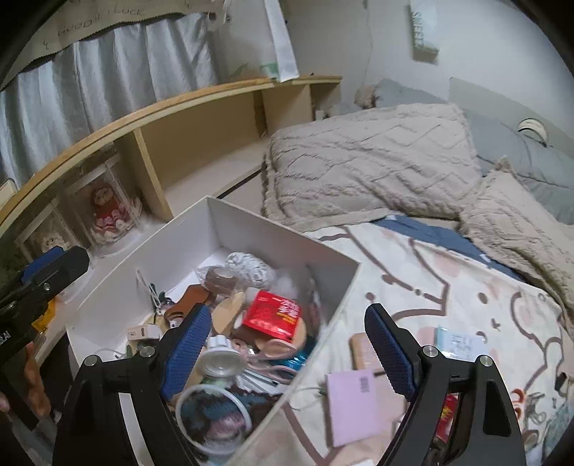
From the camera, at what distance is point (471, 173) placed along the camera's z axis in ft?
1.48

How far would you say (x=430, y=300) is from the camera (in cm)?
31.2

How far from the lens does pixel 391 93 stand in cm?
57.5

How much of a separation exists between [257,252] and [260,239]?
0.03 metres

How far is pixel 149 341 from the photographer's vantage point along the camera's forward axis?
0.22 meters

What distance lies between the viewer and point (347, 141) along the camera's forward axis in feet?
1.63

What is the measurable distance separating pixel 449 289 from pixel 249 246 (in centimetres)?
36.1

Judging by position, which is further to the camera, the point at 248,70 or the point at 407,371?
the point at 248,70

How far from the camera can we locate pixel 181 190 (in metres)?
0.62

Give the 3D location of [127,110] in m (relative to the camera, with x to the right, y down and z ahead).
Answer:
(-0.515, -0.437, 0.464)

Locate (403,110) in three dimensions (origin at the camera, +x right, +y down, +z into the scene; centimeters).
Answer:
(34.3, -40.8, 50.4)

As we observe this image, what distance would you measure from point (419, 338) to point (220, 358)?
277 mm

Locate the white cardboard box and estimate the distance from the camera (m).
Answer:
(172,251), 0.313 m

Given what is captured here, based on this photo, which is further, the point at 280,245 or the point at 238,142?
the point at 238,142

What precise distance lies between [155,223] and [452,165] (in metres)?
0.81

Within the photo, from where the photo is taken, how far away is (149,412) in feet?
0.13

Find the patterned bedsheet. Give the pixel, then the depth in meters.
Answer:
[431, 280], 0.337 meters

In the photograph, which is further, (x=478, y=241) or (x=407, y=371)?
(x=478, y=241)

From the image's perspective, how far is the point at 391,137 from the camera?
0.49 meters

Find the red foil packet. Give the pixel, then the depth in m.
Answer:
(274, 315), 0.260 m
